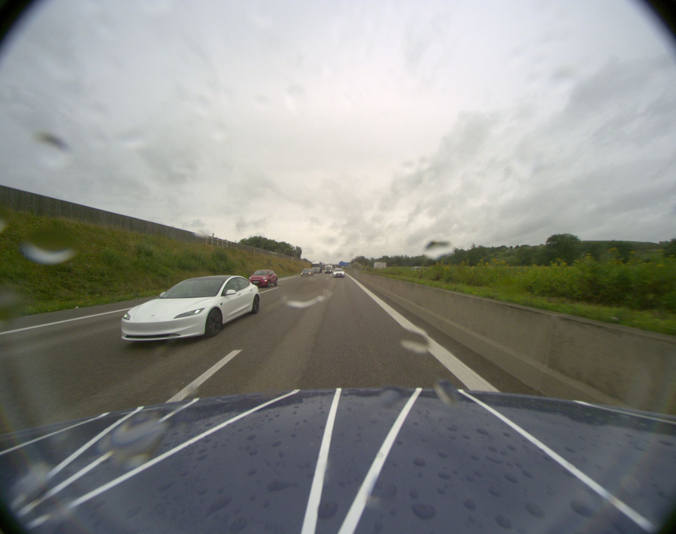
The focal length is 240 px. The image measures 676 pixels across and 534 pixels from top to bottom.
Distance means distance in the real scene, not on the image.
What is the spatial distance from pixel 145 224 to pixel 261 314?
1266 inches

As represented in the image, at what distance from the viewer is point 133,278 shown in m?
19.7

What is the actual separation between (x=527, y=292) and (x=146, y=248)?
30656 millimetres

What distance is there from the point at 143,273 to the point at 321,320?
71.9 ft

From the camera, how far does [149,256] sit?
2423 centimetres

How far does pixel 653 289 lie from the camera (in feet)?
10.8

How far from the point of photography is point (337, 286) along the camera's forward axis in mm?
20177

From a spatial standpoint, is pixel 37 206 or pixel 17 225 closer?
pixel 17 225

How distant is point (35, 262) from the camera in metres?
14.8

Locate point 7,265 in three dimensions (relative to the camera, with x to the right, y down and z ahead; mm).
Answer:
(-18804, -235, 13449)

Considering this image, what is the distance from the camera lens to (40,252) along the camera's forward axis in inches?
617

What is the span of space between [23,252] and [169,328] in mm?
17747

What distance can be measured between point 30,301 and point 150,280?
8.41 metres

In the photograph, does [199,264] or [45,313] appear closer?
[45,313]

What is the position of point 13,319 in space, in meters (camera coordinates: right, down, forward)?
(-13.00, 1.99, 9.47)

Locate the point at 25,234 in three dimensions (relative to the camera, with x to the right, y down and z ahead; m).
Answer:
(-22.03, -2.48, 16.65)

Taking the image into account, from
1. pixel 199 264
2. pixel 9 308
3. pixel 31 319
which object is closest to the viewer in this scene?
pixel 31 319

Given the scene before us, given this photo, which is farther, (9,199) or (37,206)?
(37,206)

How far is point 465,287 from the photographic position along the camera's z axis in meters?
8.03

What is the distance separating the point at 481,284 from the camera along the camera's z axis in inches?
286

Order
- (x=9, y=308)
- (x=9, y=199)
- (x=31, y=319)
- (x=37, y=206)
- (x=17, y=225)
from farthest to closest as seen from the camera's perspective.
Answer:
(x=37, y=206), (x=9, y=199), (x=17, y=225), (x=9, y=308), (x=31, y=319)

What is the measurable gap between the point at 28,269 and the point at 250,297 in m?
16.8

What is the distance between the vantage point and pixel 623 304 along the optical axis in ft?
11.9
